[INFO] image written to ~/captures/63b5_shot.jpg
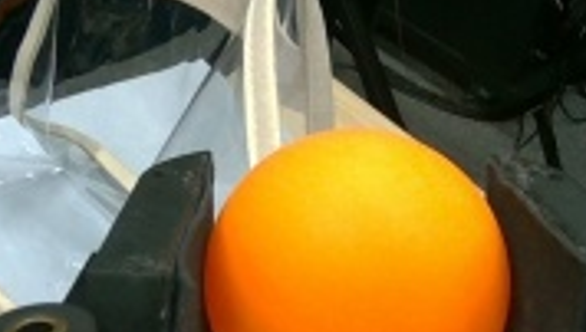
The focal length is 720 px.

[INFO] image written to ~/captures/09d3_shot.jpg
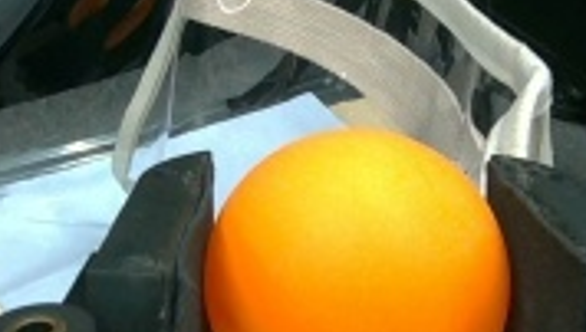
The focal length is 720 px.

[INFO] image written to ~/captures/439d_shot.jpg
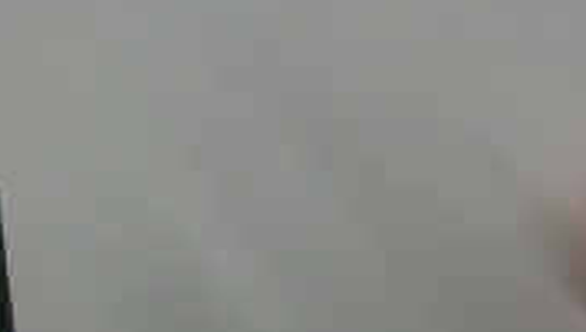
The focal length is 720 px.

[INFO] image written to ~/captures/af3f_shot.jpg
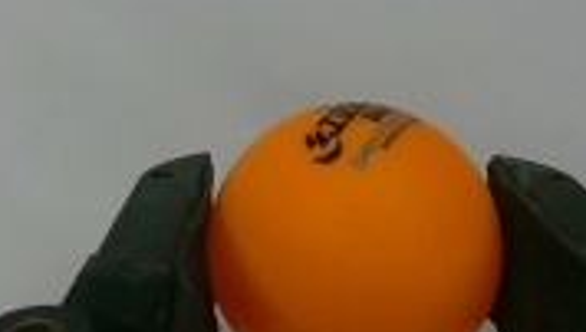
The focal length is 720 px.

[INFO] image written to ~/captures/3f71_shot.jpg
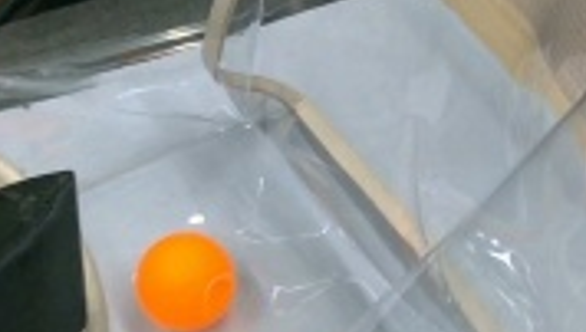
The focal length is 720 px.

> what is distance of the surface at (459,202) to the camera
34.1 cm or so.
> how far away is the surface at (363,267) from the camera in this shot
The camera is 32.0 cm from the surface at (363,267).
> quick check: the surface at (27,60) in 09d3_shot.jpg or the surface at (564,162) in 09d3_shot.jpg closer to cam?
Going with the surface at (27,60) in 09d3_shot.jpg.
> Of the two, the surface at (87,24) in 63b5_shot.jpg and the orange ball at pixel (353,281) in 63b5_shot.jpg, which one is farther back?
Farther: the surface at (87,24) in 63b5_shot.jpg
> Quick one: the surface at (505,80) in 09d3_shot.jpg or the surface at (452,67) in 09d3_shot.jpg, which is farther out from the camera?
the surface at (452,67) in 09d3_shot.jpg
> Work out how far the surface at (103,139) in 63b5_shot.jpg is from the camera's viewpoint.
The camera is 45.6 cm from the surface at (103,139) in 63b5_shot.jpg.
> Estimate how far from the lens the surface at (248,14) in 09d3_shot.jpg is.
About 29.7 cm.
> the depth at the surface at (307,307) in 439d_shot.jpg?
I'd say 16.3 cm.
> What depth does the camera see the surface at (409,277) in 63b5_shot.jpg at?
Looks like 7.9 cm.
